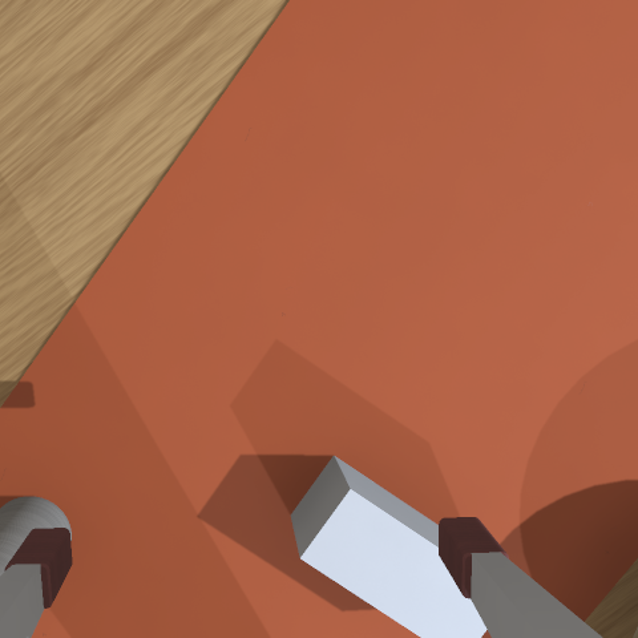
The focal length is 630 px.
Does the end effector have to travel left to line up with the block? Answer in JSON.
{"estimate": false}
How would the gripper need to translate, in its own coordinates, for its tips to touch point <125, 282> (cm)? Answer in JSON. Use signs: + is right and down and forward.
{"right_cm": -5.7, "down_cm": -5.4, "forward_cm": 13.8}
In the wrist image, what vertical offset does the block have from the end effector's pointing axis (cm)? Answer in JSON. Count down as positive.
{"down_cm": 5.4}
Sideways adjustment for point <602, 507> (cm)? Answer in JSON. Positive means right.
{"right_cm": 17.0}
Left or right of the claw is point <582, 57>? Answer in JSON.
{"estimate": "right"}
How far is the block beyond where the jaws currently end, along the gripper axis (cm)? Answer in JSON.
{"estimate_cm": 9.4}
